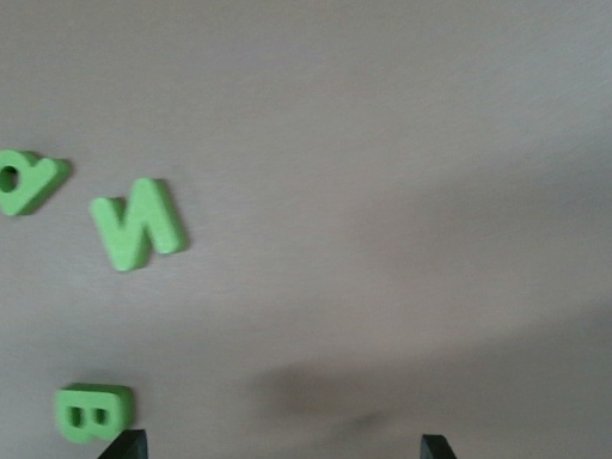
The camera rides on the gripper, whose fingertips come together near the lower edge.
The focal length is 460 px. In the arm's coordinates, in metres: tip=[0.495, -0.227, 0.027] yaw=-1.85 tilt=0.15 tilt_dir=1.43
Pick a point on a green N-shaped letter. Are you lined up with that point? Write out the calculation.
Green N-shaped letter: pixel (144, 222)
Going straight down, the gripper lands at: (300, 419)
Offset right in the picture ≈ -0.061 m
Offset up in the picture ≈ 0.085 m
Picture right, in the arm's axes = (cos(yaw), sin(yaw)) = (cos(-1.85), sin(-1.85)) = (-0.276, -0.961)
Picture up, in the arm's axes = (-sin(yaw), cos(yaw)) = (0.961, -0.276)
Move = offset right × picture right + offset up × picture up = -0.061 × (-0.276, -0.961) + 0.085 × (0.961, -0.276) = (0.099, 0.035) m
New position = tip + move = (0.495, -0.227) + (0.099, 0.035) = (0.594, -0.192) m
Length of the move = √(0.099² + 0.035²) = 0.105 m
Lined up (within 0.02 m)? 0.105 ≥ 0.02, so no
